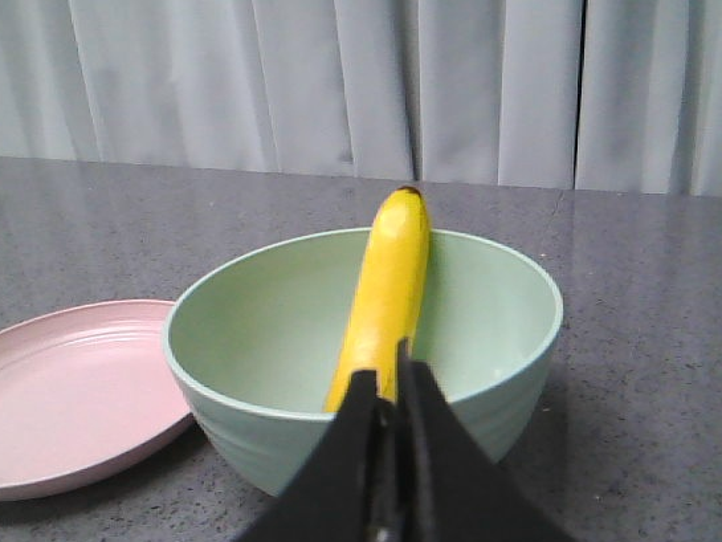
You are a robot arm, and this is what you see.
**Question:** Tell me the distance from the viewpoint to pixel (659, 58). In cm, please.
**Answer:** Its depth is about 67.5 cm.

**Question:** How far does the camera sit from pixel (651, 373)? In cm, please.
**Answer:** I'd say 42.6 cm.

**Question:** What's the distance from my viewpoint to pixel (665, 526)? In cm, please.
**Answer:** Close to 31.5 cm.

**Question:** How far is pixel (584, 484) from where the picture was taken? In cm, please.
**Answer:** It's 34.3 cm away.

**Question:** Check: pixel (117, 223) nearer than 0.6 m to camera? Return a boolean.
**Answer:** false

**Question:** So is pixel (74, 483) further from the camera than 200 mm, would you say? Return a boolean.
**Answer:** true

